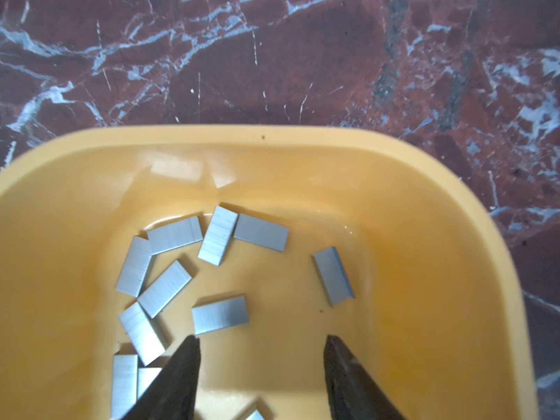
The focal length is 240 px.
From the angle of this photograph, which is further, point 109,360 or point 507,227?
point 507,227

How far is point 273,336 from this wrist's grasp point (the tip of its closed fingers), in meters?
0.031

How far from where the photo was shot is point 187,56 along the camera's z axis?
0.458ft

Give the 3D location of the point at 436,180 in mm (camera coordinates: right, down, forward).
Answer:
(45, -8, 74)

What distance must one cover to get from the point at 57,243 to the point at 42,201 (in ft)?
0.072

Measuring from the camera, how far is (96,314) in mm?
109

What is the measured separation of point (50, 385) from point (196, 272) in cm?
6.8

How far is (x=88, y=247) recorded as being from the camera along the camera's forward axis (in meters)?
0.101

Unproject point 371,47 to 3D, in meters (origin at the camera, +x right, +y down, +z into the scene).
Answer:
(0.055, -0.094, 0.152)

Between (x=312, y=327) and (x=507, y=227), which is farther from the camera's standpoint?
(x=507, y=227)

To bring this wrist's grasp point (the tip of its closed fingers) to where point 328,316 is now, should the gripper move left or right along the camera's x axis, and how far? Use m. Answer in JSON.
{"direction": "right", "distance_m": 0.034}

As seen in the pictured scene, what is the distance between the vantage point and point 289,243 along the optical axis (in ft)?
0.422

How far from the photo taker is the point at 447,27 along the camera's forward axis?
0.522 feet

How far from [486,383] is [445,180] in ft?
0.189

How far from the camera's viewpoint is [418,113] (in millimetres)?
150

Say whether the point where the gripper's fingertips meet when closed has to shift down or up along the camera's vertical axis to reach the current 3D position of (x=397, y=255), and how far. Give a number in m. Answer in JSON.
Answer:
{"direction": "up", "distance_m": 0.032}

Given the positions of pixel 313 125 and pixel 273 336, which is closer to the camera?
pixel 273 336

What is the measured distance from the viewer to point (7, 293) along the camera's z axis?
0.230 feet

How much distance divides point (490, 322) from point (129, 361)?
0.145 metres

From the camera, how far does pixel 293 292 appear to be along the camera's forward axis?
0.126 meters

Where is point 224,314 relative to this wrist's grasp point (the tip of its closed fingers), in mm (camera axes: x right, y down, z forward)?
(-19, -1, 25)

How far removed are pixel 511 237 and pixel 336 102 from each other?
0.123 meters

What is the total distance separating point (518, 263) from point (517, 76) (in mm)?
106

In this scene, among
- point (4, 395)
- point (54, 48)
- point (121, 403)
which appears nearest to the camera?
point (4, 395)

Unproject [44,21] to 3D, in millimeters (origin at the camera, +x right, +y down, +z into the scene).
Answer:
(-145, -108, 133)

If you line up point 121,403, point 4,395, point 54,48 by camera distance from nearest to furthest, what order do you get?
point 4,395
point 121,403
point 54,48

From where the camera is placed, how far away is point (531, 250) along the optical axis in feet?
0.484
